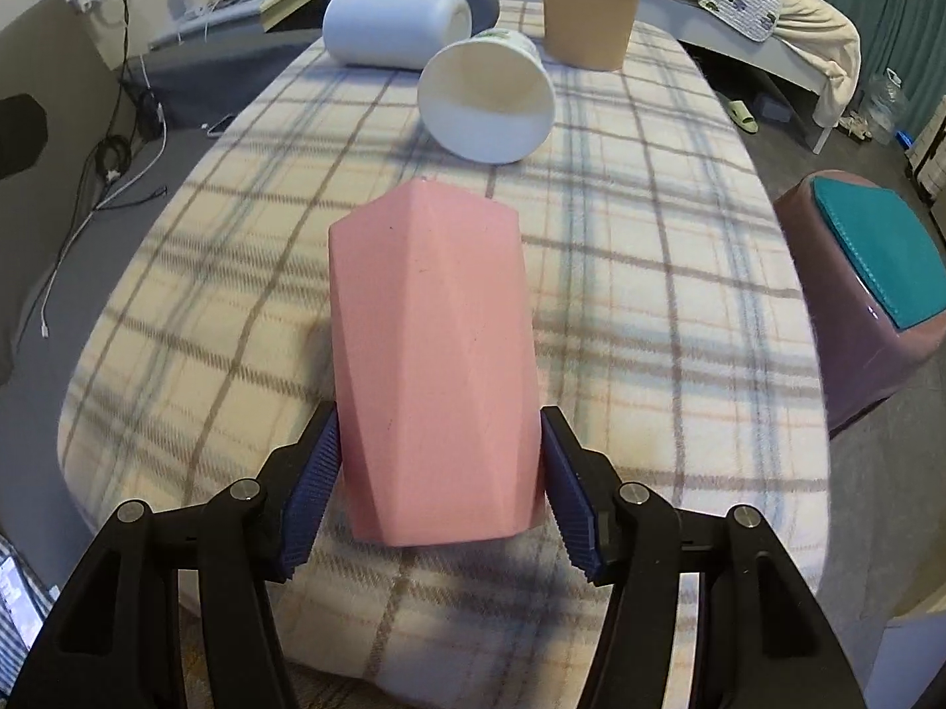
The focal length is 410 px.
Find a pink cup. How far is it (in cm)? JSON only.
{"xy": [434, 365], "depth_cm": 9.8}
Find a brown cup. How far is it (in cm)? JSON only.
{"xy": [590, 14], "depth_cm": 24.3}
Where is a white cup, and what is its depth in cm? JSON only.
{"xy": [394, 27], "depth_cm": 24.7}
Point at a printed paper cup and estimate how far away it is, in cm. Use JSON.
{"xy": [487, 100], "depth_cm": 19.1}
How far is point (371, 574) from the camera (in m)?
0.117
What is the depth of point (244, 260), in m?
0.194
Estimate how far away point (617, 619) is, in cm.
4.3
